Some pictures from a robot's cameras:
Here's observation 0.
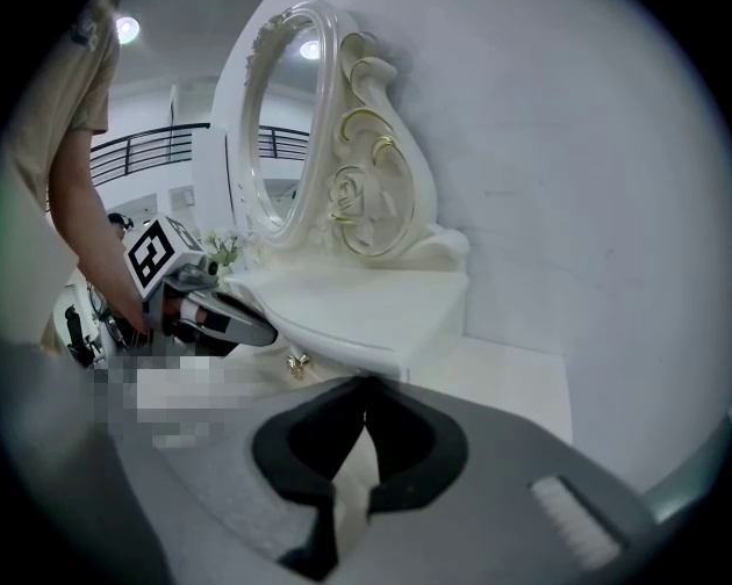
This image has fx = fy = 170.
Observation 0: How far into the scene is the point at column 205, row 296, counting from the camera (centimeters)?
15.3
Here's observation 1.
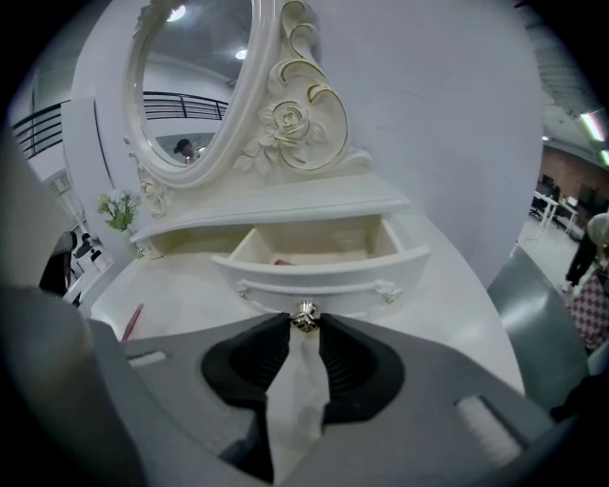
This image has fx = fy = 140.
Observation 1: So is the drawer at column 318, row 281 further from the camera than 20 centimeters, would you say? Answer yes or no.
no
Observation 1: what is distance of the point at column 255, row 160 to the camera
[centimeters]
23.9
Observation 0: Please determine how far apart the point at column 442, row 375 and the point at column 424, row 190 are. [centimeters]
18.5
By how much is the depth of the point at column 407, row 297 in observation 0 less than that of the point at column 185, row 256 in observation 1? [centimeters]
16.4
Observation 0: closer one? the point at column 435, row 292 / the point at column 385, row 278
point at column 435, row 292
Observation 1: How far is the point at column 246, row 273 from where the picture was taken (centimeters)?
11.0
